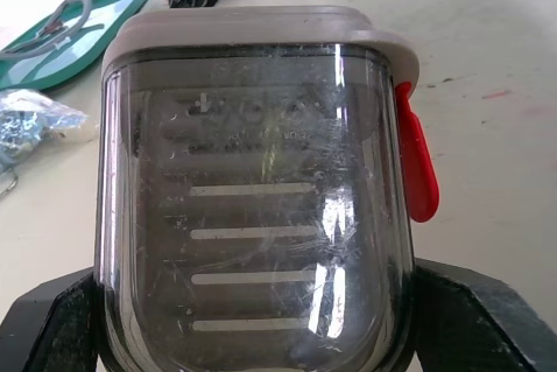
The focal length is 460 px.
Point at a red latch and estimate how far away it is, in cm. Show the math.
Position in the image: (418, 168)
Endpoints: (408, 83), (426, 222)
Span in pixels = √((426 - 408)² + (222 - 83)²) = 140 px
True span ≈ 3.1 cm
Distance = focal length · true span / span in pixels = 460 · 3.1 / 140 = 10.2 cm
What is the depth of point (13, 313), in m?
0.07
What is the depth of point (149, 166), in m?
0.09
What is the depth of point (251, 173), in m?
0.09
